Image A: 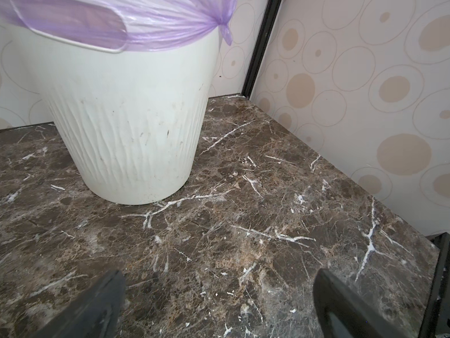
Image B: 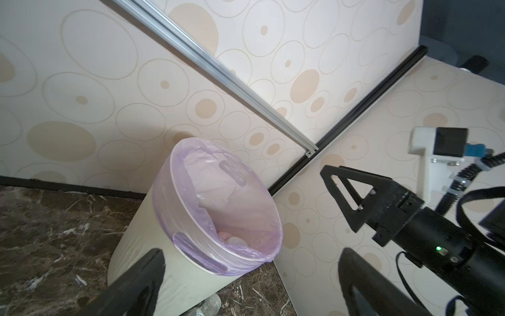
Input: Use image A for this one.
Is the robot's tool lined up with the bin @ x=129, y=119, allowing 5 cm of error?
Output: No.
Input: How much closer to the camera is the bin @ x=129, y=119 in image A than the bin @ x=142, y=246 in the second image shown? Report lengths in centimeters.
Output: 6.1 cm.
